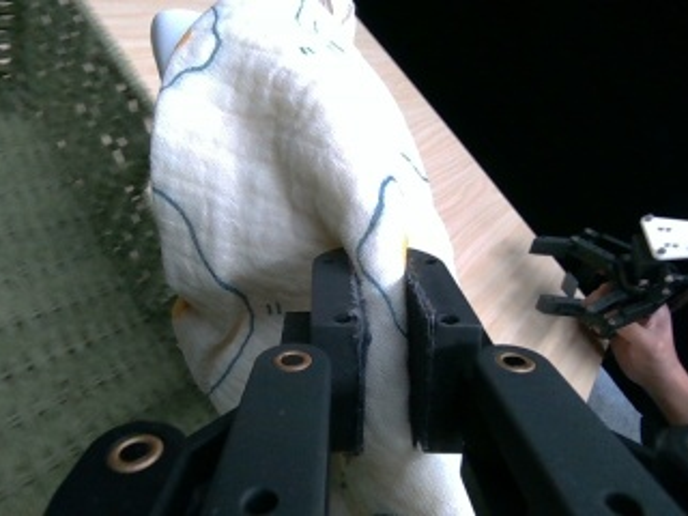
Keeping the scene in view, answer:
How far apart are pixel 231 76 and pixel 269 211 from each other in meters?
0.03

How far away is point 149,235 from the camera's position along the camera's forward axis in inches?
9.54

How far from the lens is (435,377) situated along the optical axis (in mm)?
76

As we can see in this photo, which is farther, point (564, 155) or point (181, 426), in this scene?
point (564, 155)

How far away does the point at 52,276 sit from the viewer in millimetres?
255

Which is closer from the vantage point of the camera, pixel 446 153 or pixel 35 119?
pixel 35 119

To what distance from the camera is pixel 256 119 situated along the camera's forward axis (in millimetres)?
105

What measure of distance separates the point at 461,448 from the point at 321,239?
51 mm

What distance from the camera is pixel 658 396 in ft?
1.62

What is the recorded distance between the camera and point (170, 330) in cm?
27.7

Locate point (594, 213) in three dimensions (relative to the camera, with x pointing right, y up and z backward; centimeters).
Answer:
(44.6, 7.9, -83.9)

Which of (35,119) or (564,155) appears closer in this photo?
(35,119)

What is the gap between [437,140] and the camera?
62.6cm

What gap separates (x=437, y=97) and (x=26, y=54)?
822mm

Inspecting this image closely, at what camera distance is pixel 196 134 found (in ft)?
0.35

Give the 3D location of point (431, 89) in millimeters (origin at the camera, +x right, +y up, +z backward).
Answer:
(181, 352, -972)

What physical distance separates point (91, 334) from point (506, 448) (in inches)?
9.89
